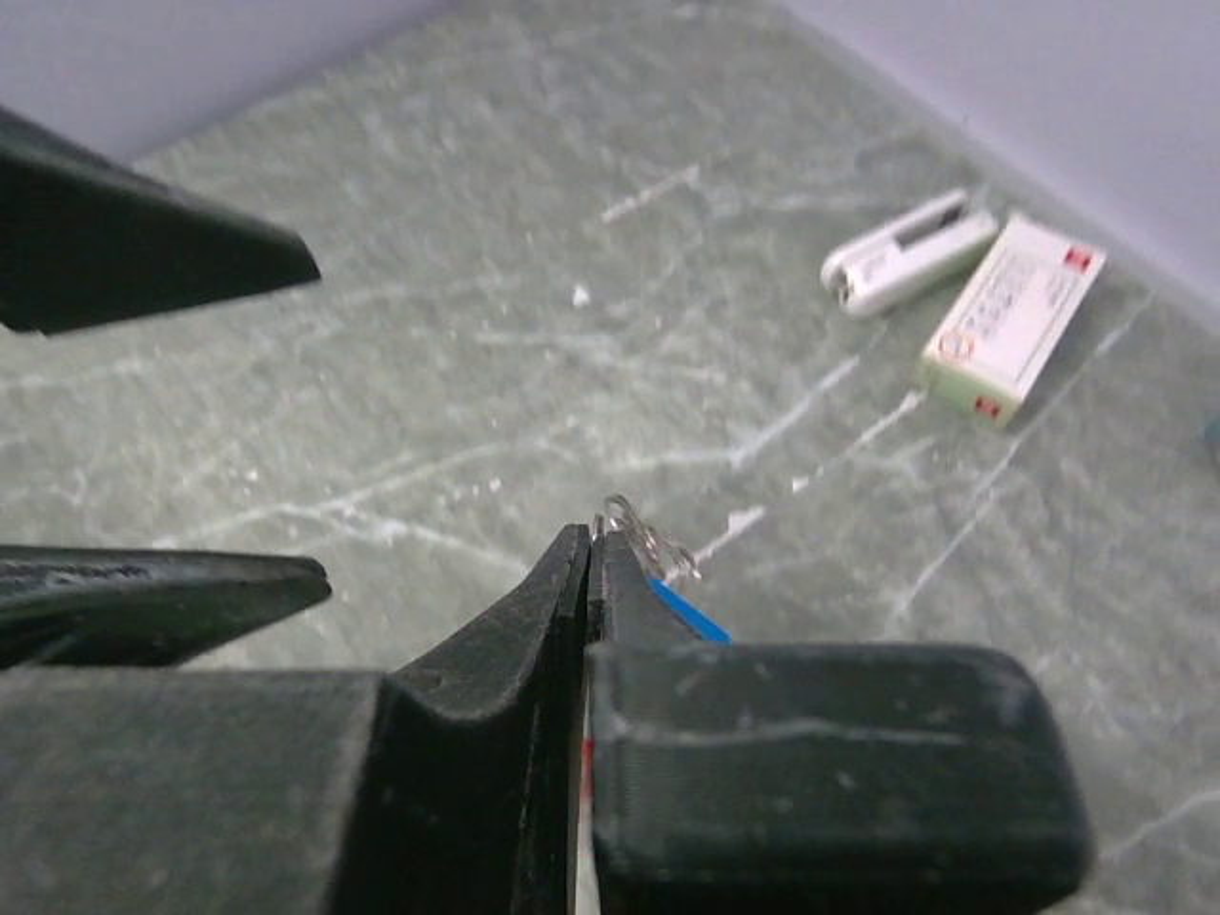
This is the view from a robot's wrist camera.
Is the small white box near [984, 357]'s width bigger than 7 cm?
no
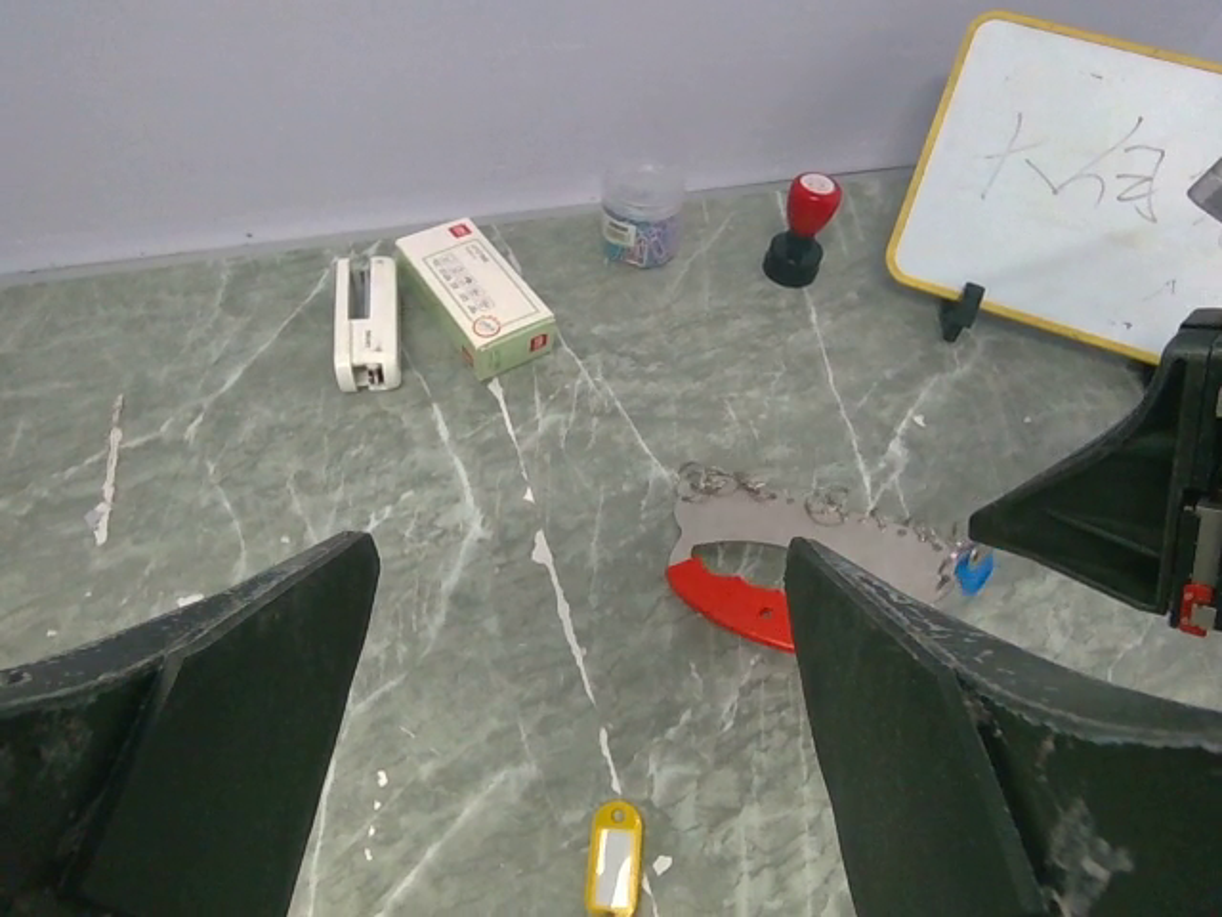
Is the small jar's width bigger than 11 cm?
no
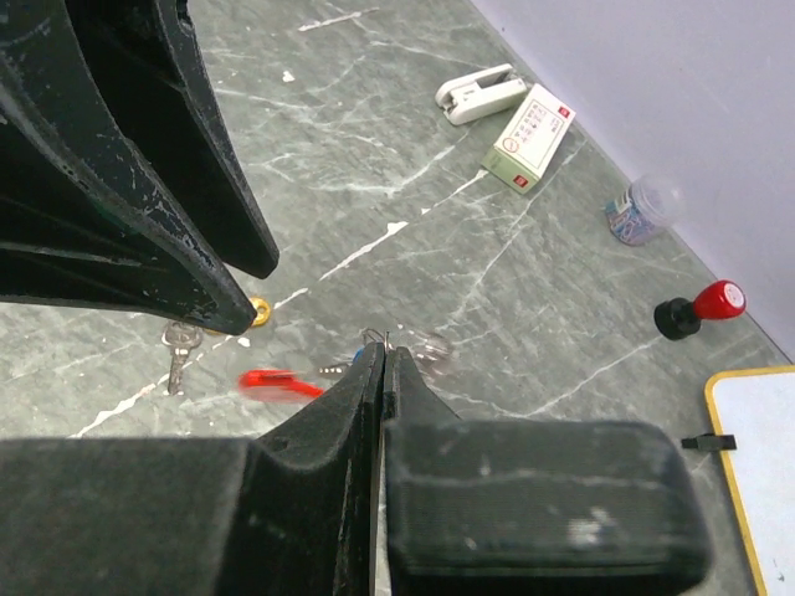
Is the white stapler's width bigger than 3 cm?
yes
